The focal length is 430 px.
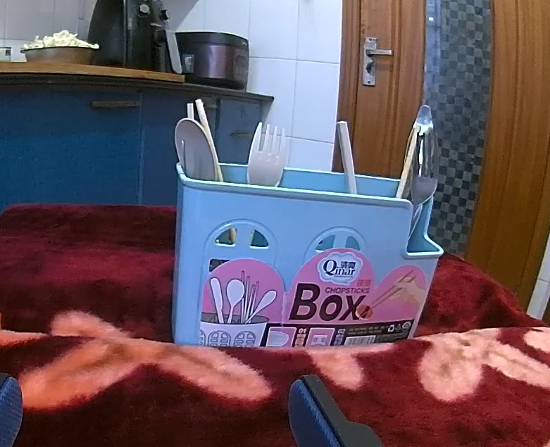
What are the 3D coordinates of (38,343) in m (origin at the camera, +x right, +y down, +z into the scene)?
(-0.139, 0.071, 0.224)

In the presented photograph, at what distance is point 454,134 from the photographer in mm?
1457

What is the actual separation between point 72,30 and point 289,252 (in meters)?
1.385

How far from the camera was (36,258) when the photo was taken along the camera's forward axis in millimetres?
348

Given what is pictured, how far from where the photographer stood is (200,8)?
1.629 meters

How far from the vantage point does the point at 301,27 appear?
153.6 cm

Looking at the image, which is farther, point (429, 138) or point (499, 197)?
point (499, 197)

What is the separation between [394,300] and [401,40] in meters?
1.395

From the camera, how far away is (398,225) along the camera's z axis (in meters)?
0.276

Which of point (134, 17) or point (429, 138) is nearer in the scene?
point (429, 138)

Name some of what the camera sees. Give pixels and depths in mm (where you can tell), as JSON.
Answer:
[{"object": "white fork", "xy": [266, 154], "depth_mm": 303}, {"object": "white spoon", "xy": [196, 149]}, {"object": "light blue utensil box", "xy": [300, 262], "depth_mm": 264}]

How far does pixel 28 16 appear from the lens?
3.527ft

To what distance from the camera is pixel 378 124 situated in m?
1.530

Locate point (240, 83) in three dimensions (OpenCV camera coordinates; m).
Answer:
(-0.107, -0.509, 1.530)

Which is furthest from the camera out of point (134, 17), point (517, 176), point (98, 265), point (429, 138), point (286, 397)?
point (517, 176)

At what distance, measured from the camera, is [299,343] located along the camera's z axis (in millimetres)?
286

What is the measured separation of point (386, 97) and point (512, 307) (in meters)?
1.234

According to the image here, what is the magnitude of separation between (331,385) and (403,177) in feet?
0.573
